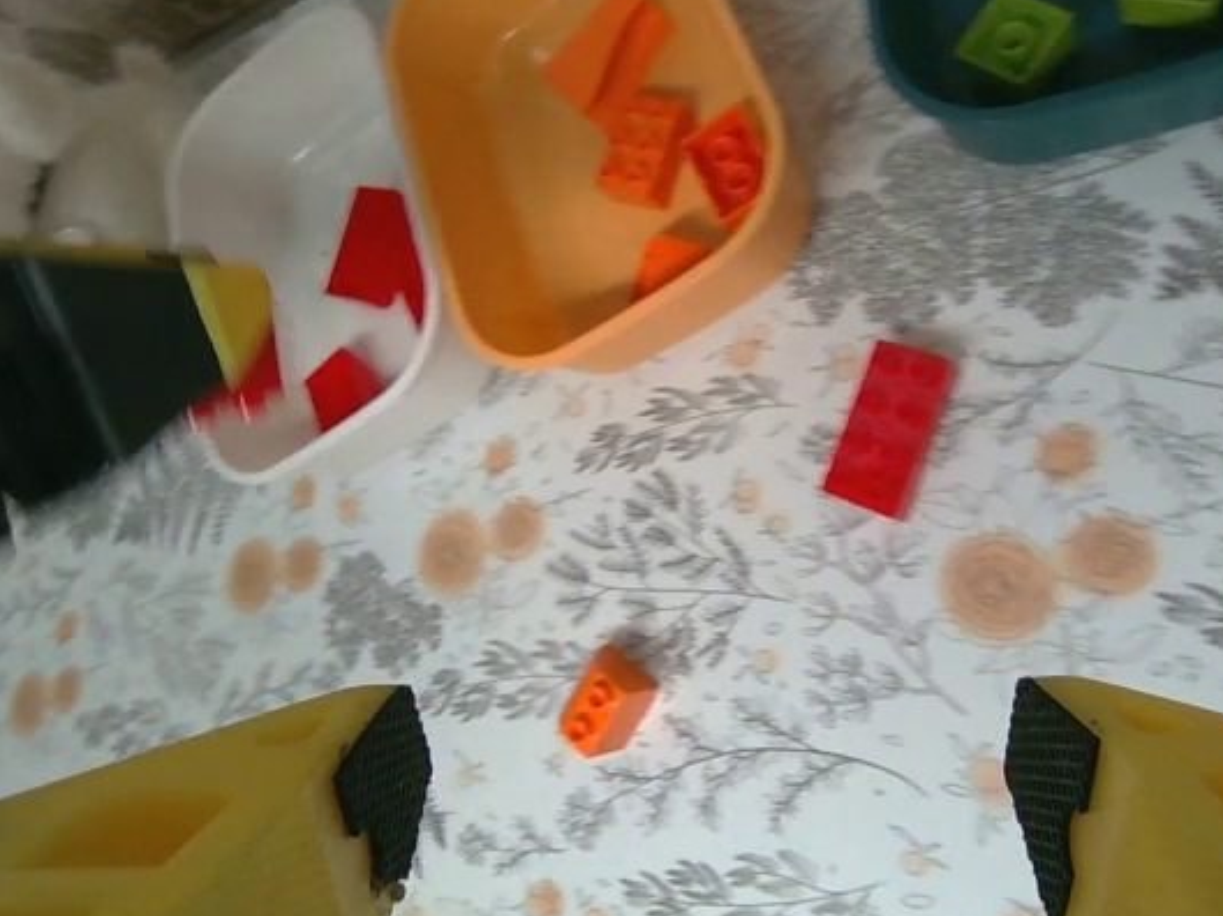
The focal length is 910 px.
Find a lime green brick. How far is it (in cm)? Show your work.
Pixel: (1020, 33)
Endpoints: (977, 16), (1062, 59)
Apparent size = √((1062 - 977)² + (59 - 16)²) = 95 px
True size ≈ 3.7 cm
Depth = focal length × true size / apparent size = 910 × 3.7 / 95 = 35.4 cm
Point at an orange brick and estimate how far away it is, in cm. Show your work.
Pixel: (611, 702)
Endpoints: (580, 753), (632, 663)
Apparent size = √((632 - 580)² + (753 - 663)²) = 104 px
True size ≈ 4.0 cm
Depth = focal length × true size / apparent size = 910 × 4.0 / 104 = 35.0 cm
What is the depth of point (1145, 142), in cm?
34.1
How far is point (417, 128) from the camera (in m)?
0.436
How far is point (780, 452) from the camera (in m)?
0.381
